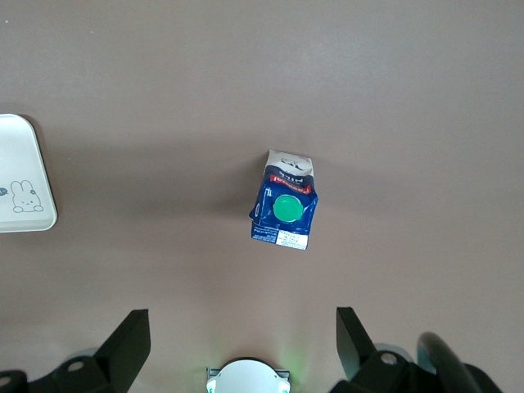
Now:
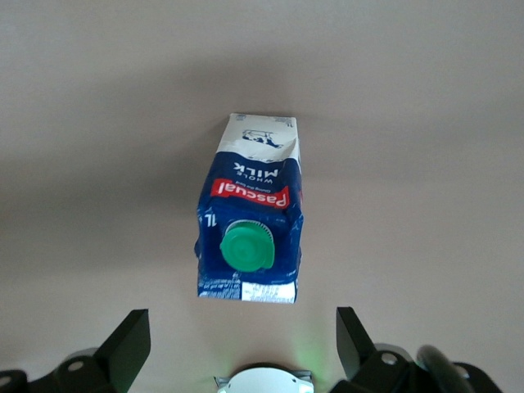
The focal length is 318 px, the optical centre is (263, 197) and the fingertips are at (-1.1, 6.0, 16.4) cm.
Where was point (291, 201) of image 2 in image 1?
[311, 190]
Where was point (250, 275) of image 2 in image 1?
[285, 225]
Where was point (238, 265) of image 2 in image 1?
[281, 217]
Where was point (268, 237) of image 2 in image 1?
[299, 204]
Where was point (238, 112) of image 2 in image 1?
[275, 150]
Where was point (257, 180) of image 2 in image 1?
[291, 182]
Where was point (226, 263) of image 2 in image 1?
[274, 216]
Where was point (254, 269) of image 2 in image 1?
[288, 221]
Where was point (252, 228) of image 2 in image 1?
[291, 199]
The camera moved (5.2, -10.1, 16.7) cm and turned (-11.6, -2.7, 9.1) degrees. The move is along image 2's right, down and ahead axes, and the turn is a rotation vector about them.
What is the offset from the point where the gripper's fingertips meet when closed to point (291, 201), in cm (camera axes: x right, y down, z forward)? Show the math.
Match in image 1: (311, 190)
Lens distortion: small
With the camera's turn undone = (311, 190) rotated by (11.6, 2.7, -9.1) degrees = (321, 115)
Shift in y = 115 - 201 = -86 px
Pixels from centre = 115 - 197 = -82 px
Depth = (focal length · move down - pixels from centre · move ahead) / shift = (318 · (-10.1) - (-82) · 16.7) / (-86) = (-3211.8 - (-1369.4)) / (-86) = -1842.4 / (-86) = 21.4 cm
Right of the camera = (x - centre x) · depth / focal length = (291 - 263) · 21.4 / 318 = 1.9 cm
Down from the camera = (y - centre y) · depth / focal length = (201 - 197) · 21.4 / 318 = 0.3 cm
Offset = (right, down, depth) - fingertips = (1.9, 0.3, 21.4) - (-1.1, 6.0, 16.4) = (3.0, -5.7, 5.0) cm
Between the fingers? no
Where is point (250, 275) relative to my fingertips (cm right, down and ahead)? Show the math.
Match in image 1: (285, 225)
Lens distortion: small
With the camera's turn undone = (285, 225) rotated by (11.6, 2.7, -9.1) degrees = (299, 156)
Shift in y = 156 - 275 = -119 px
Pixels from centre = 156 - 197 = -41 px
Depth = (focal length · move down - pixels from centre · move ahead) / shift = (318 · (-10.1) - (-41) · 16.7) / (-119) = (-3211.8 - (-684.7)) / (-119) = -2527.1 / (-119) = 21.2 cm
Right of the camera = (x - centre x) · depth / focal length = (250 - 263) · 21.2 / 318 = -0.9 cm
Down from the camera = (y - centre y) · depth / focal length = (275 - 197) · 21.2 / 318 = 5.2 cm
Offset = (right, down, depth) - fingertips = (-0.9, 5.2, 21.2) - (-1.1, 6.0, 16.4) = (0.2, -0.8, 4.8) cm
Between the fingers? no
